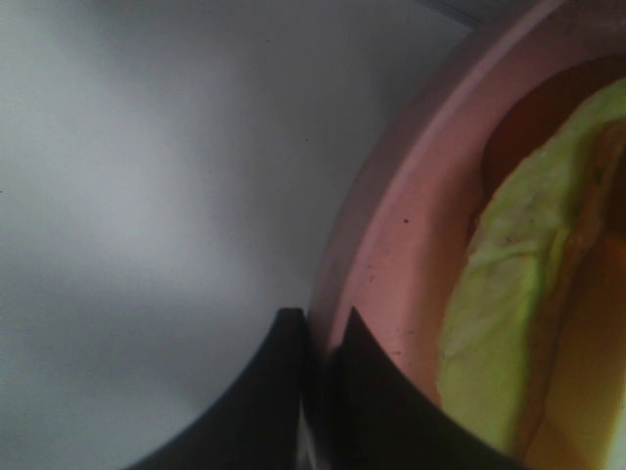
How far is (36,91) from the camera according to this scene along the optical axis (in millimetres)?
169

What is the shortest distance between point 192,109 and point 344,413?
147 millimetres

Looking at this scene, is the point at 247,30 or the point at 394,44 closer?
the point at 247,30

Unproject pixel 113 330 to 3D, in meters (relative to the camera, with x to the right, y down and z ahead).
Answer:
(-0.083, 0.048, 0.204)

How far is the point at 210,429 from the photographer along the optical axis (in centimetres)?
6.8

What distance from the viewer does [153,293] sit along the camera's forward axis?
20.8 centimetres

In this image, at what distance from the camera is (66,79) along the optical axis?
6.80 inches

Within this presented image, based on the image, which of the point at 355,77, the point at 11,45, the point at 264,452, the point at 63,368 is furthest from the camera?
the point at 355,77

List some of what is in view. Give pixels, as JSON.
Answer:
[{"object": "green filling", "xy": [510, 323]}]

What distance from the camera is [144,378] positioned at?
21.6 cm

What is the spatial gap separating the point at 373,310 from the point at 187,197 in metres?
0.112

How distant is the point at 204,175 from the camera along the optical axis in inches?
8.12

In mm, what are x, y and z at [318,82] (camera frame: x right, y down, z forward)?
(2, -60, 222)

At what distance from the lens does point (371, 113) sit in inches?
9.50

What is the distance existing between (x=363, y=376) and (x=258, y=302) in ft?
0.514

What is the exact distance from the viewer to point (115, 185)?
0.622 ft

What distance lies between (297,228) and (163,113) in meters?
0.082

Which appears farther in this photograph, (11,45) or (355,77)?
(355,77)
